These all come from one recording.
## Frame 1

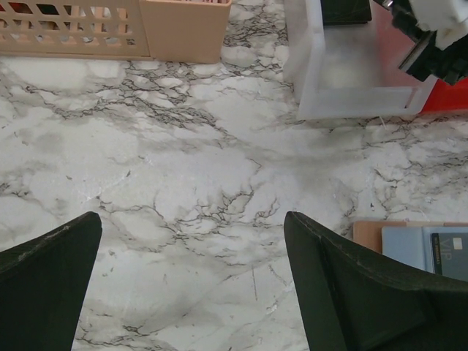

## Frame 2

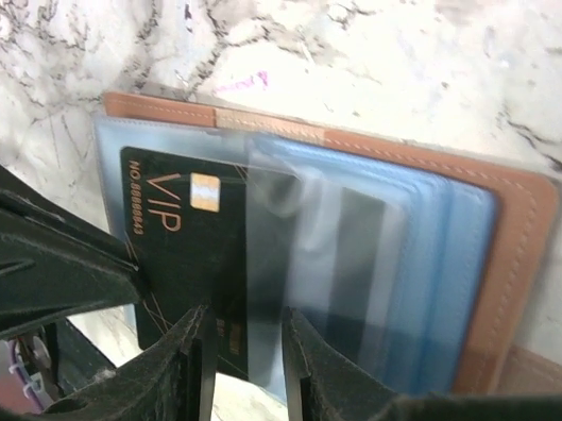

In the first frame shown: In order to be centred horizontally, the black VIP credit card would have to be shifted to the left.
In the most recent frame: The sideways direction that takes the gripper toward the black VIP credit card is left.
